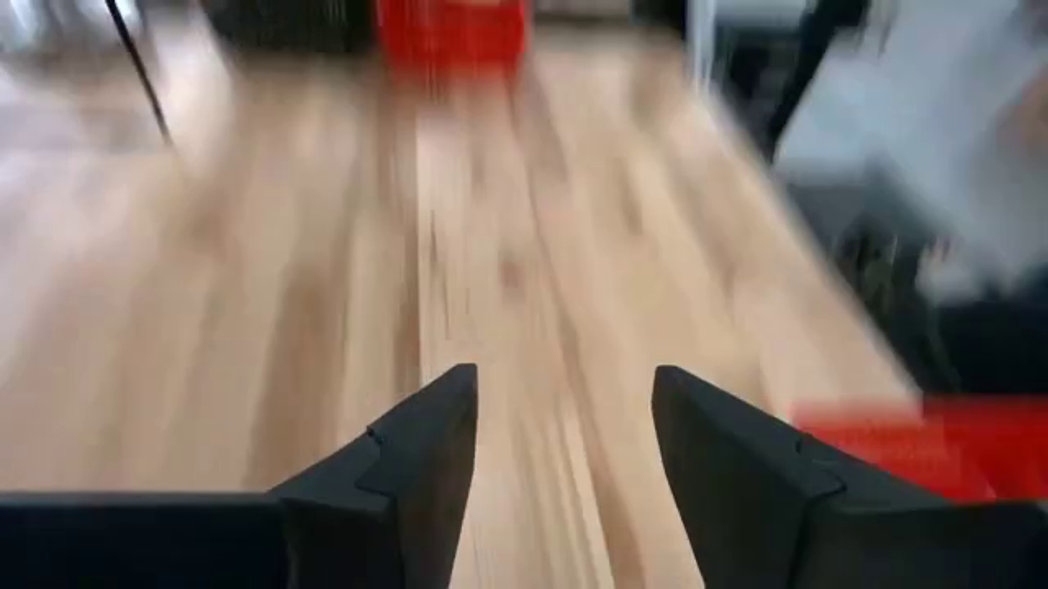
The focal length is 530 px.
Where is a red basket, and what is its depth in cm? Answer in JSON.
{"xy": [442, 35], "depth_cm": 54.6}
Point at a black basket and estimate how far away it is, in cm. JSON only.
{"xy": [274, 25], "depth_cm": 49.2}
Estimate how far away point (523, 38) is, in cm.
55.7
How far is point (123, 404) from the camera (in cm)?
28.2
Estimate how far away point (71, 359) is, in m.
0.296
